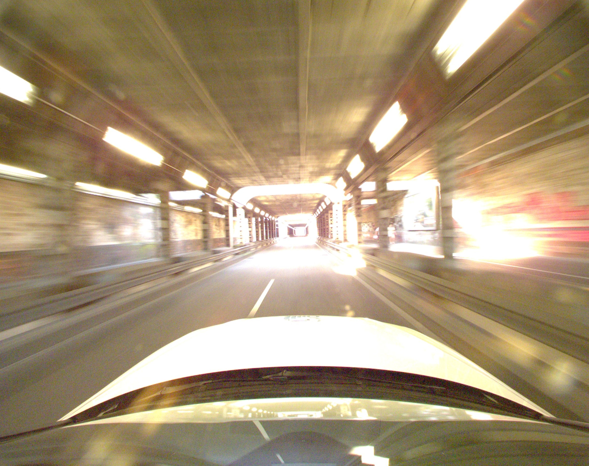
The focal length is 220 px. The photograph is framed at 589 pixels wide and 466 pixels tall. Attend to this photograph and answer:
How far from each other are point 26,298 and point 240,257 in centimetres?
1051

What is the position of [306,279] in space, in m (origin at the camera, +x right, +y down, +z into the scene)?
(0.27, 1.56, 7.27)

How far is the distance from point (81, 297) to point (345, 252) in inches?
414

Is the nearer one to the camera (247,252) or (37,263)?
(37,263)

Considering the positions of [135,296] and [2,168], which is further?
[2,168]

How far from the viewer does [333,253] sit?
45.5ft

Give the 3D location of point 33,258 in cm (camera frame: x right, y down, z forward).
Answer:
(-1068, 108, 887)

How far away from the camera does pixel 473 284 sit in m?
3.10

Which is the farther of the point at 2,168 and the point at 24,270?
the point at 24,270

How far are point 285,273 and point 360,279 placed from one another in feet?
9.08

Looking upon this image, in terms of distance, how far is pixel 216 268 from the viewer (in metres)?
10.1

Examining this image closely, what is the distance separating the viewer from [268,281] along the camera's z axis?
7161 millimetres

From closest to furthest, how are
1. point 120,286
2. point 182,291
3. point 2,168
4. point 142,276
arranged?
1. point 120,286
2. point 142,276
3. point 182,291
4. point 2,168

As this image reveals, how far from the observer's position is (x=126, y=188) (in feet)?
42.5

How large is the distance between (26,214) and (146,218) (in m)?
6.91

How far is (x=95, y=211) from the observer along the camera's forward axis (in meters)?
11.8

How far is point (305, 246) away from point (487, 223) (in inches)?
596

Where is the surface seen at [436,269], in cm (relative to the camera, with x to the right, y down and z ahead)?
(282, 77, 450)

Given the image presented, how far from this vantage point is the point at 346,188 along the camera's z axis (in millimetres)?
12873

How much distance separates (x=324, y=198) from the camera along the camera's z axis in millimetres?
20841

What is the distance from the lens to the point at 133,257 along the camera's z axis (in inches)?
558

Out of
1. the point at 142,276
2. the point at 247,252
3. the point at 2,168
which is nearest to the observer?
the point at 142,276

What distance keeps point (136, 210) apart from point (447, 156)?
1734 cm
